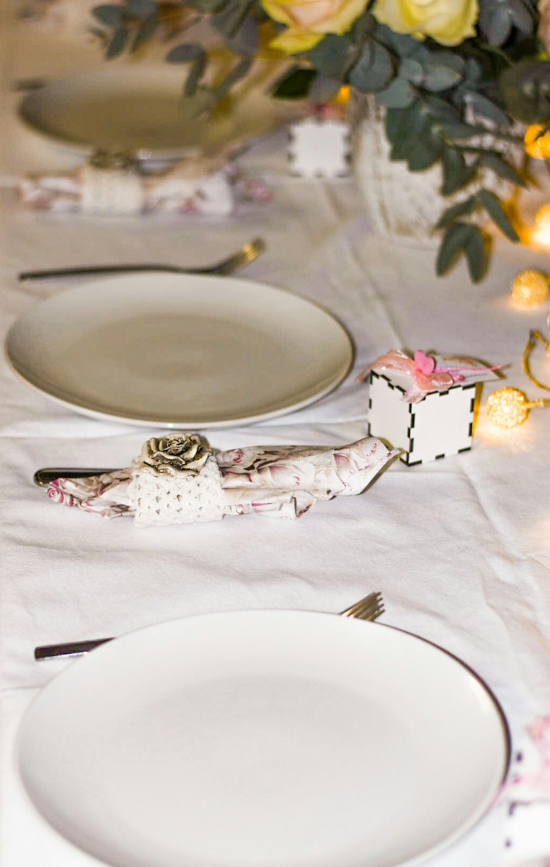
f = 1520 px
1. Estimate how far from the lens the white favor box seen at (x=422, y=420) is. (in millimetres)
1035 mm
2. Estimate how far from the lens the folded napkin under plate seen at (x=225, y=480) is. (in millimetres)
992 mm
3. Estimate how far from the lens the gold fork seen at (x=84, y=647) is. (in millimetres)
874 mm
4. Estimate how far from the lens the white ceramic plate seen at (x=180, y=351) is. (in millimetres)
1164 mm
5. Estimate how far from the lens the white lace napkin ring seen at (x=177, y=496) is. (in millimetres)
968 mm
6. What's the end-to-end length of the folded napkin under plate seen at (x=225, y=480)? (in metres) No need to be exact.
0.22 m
